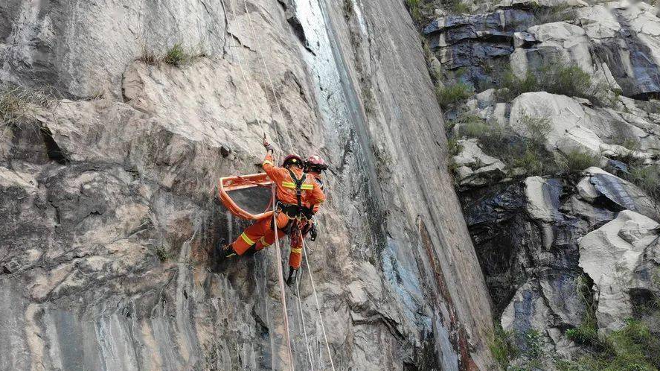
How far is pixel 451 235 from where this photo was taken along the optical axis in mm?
10358

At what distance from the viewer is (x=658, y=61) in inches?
630

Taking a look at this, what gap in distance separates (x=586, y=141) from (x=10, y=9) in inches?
479

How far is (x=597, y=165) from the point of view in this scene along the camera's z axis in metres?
12.3

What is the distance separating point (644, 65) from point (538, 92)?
150 inches

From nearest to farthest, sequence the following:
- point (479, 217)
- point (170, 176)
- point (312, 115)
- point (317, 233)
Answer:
point (170, 176) → point (317, 233) → point (312, 115) → point (479, 217)

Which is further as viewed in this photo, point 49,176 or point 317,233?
point 317,233

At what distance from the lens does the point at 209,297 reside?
464 cm

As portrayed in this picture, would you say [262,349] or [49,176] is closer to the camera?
[49,176]

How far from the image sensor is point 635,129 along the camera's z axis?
45.7 ft

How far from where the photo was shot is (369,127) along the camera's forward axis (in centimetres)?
871

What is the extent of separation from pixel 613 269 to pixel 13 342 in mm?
9881

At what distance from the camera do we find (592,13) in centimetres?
1783

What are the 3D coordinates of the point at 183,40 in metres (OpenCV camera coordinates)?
(-1.47, -1.45, 5.70)

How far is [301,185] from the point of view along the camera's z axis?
17.1ft

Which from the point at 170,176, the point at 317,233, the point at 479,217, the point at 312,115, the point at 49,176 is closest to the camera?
the point at 49,176

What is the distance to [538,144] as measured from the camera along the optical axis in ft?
43.1

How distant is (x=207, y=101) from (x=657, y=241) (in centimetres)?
883

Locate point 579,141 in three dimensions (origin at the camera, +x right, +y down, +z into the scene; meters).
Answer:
(5.82, -1.02, 13.03)

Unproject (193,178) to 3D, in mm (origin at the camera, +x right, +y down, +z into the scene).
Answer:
(-1172, -60, 4855)

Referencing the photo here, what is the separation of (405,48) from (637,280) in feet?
25.4

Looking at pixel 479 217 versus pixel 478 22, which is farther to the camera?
pixel 478 22

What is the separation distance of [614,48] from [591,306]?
9.53m
